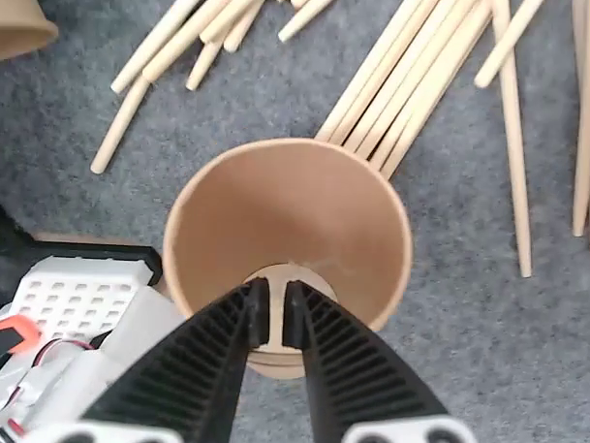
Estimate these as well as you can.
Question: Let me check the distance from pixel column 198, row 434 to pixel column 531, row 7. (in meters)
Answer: 0.165 m.

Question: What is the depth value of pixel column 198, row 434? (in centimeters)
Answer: 7.7 cm.

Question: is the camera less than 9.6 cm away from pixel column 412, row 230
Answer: No.

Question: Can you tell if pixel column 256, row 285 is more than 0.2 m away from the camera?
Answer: No.

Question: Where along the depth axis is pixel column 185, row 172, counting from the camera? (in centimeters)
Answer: 20.1 cm.

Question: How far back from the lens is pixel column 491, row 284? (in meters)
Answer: 0.223 m.

